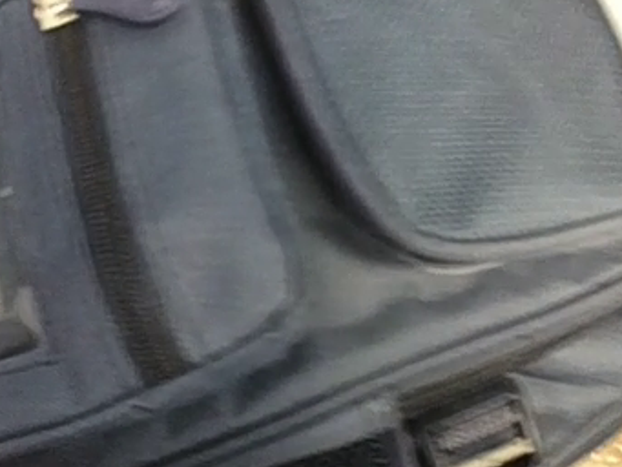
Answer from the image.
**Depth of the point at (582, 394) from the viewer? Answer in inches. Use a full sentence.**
In camera coordinates, the point at (582, 394) has a depth of 6.7 in.

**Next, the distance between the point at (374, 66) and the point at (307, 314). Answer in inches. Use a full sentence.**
The actual distance between the point at (374, 66) and the point at (307, 314) is close to 2.4 in.

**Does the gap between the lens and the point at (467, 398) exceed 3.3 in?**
Yes.

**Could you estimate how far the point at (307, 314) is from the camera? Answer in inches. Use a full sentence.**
In this image, the depth of the point at (307, 314) is roughly 5.6 in.

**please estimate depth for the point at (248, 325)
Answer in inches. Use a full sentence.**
In this image, the depth of the point at (248, 325) is roughly 5.3 in.

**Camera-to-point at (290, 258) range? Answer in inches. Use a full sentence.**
Relative to the camera, the point at (290, 258) sits at a depth of 5.5 in.

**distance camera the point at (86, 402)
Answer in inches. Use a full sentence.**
The point at (86, 402) appears at a camera distance of 5.1 in.

